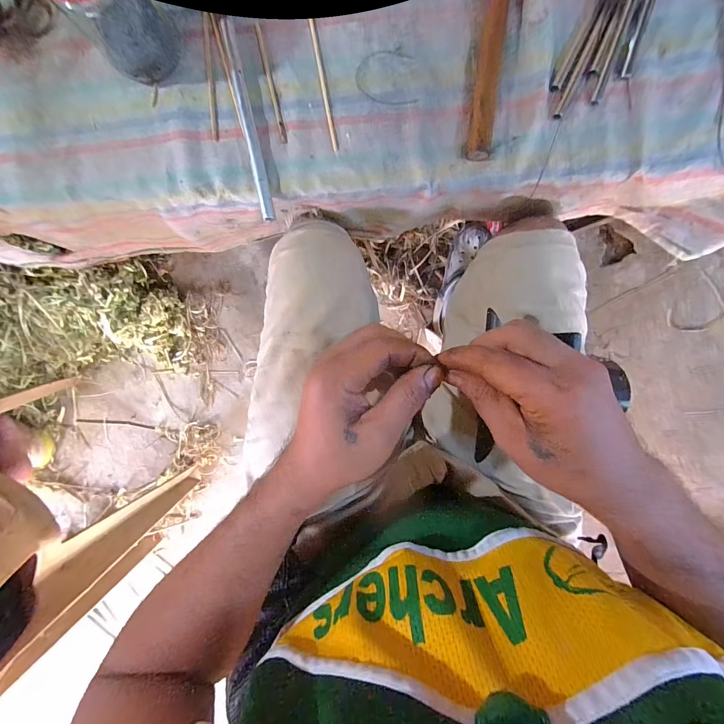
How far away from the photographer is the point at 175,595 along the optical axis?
0.815ft

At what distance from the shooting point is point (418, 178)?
1.041ft

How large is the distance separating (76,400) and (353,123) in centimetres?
97.0

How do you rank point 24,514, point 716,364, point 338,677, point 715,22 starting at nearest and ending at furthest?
point 338,677 < point 715,22 < point 24,514 < point 716,364

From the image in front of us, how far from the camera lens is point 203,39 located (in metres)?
0.297

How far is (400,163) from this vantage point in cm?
31.5

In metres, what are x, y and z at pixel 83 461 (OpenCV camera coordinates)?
(-0.743, 0.265, 0.900)

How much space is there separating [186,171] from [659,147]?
0.441 meters

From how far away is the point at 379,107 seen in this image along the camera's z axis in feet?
1.019

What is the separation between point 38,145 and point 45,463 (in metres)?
0.898

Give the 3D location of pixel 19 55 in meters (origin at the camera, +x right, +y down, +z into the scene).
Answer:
(-0.302, -0.270, 0.297)

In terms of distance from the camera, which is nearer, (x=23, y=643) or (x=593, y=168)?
(x=593, y=168)

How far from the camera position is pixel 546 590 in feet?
0.715

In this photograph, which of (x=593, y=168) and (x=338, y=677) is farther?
(x=593, y=168)

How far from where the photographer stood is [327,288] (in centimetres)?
35.9

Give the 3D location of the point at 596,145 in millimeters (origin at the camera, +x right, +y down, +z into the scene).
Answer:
(220, -203, 316)

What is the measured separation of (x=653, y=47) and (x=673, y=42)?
0.021 meters

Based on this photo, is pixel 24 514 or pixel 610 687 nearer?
pixel 610 687

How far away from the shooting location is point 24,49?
0.975 ft

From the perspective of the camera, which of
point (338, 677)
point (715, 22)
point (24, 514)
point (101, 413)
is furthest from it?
point (101, 413)

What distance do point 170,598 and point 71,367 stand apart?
2.680ft

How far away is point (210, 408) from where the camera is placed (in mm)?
890

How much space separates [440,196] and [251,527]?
0.332m
